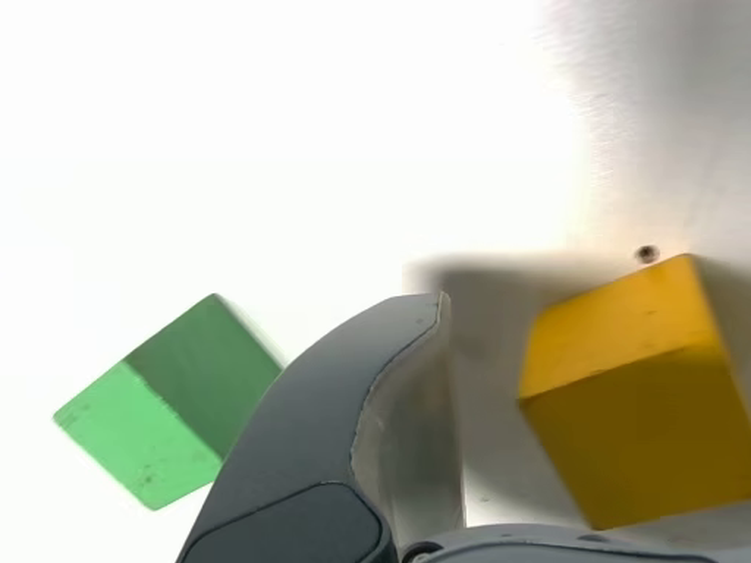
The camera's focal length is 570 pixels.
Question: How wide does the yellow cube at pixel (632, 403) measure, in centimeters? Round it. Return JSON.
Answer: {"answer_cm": 4}

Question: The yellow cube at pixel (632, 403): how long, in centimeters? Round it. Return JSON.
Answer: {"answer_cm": 5}

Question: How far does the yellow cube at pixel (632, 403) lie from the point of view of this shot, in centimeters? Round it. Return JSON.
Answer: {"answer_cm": 11}

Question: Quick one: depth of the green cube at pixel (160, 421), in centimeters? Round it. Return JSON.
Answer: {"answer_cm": 15}

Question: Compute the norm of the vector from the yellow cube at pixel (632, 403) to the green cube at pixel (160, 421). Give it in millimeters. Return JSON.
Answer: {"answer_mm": 118}

